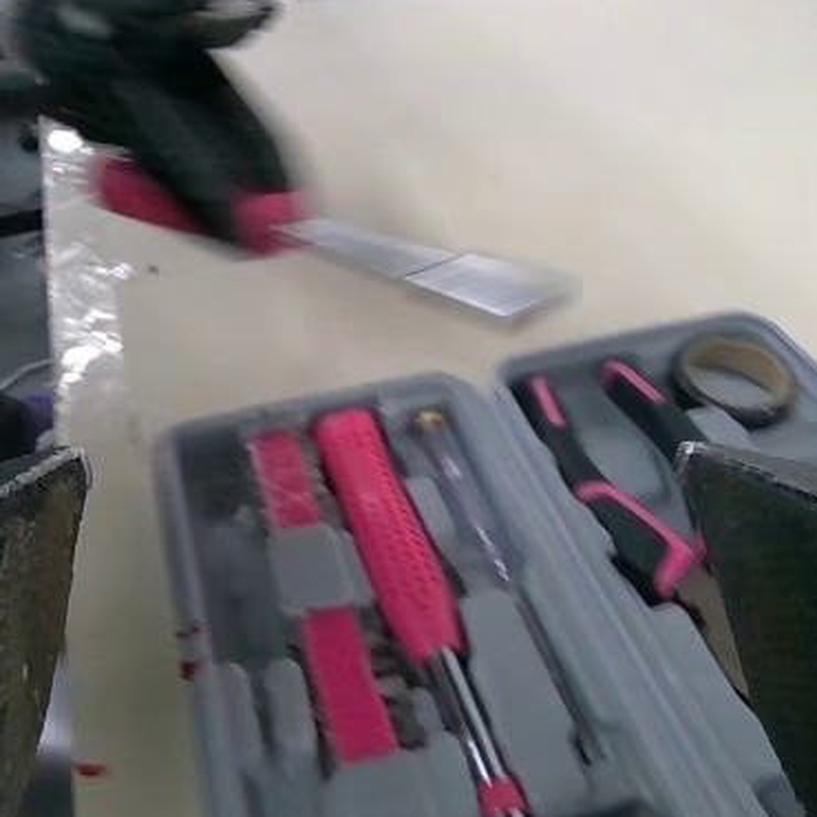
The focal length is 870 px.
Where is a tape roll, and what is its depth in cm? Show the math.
Pixel: (720, 354)
Edges: (680, 349), (792, 405)
Apparent size = √((792 − 680)² + (405 − 349)²) = 125 px
Physical size ≈ 4.4 cm
Distance = focal length × physical size ÷ apparent size = 870 × 4.4 ÷ 125 = 30.6 cm
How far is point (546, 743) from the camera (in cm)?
22.6
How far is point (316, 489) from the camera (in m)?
0.293
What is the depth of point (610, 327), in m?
0.372
